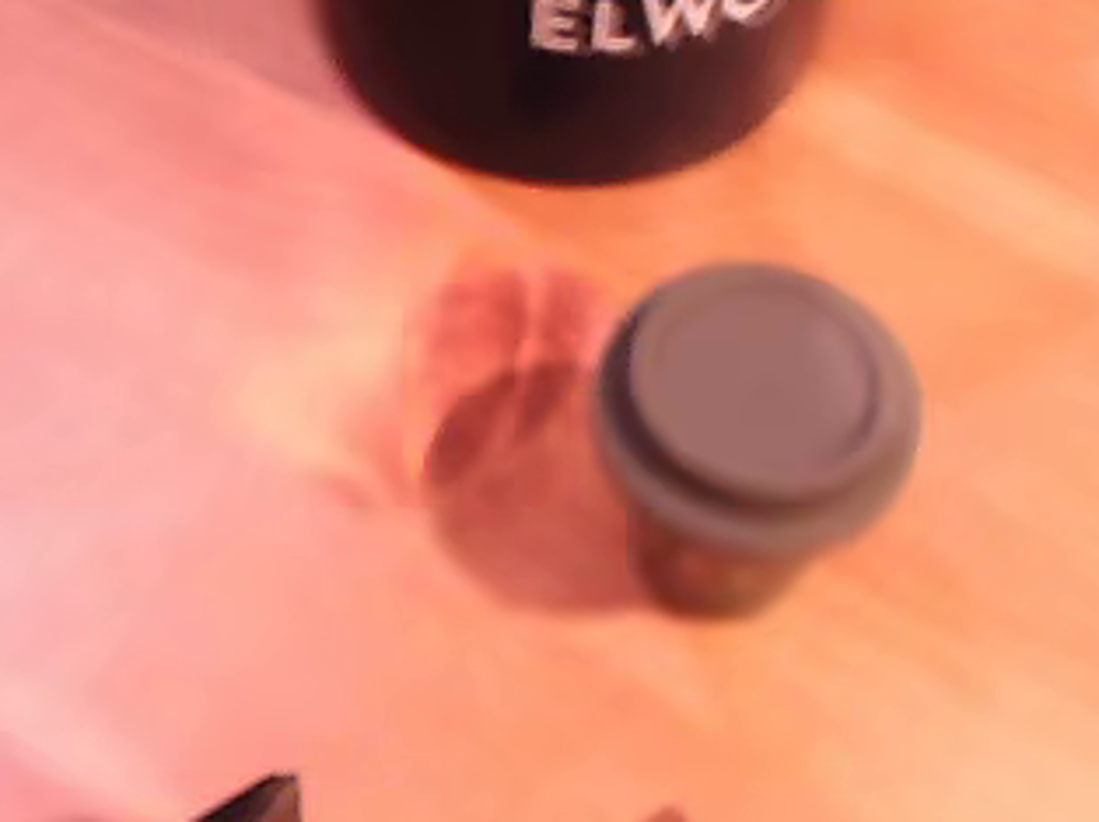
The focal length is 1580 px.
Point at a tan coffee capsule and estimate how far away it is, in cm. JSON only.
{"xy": [754, 390], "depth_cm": 16.7}
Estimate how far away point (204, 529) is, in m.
0.198
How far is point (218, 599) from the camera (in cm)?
19.4
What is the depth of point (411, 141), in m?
0.225
